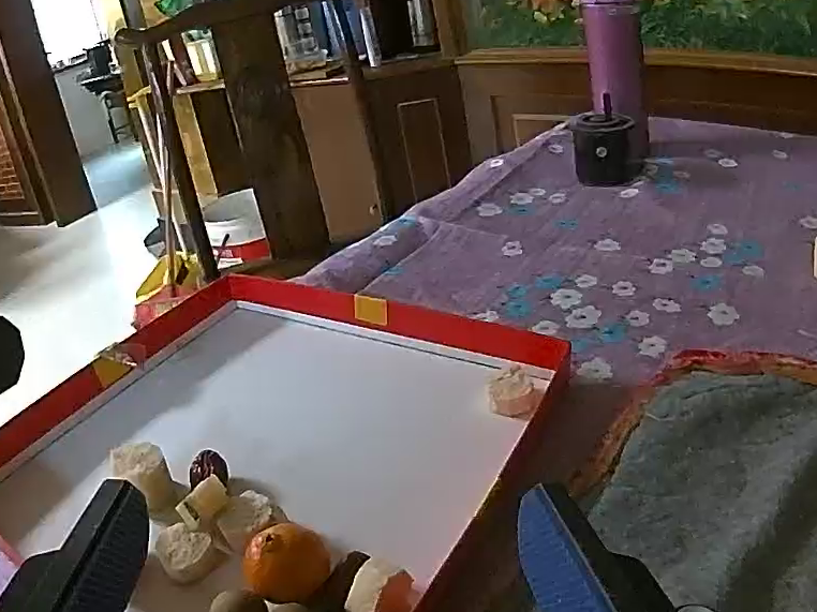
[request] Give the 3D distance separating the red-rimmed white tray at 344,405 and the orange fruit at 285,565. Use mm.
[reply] 140
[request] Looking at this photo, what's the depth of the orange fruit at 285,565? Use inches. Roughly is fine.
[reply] 10
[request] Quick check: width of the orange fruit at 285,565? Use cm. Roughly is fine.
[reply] 4
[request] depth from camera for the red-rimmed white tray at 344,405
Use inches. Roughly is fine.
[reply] 15
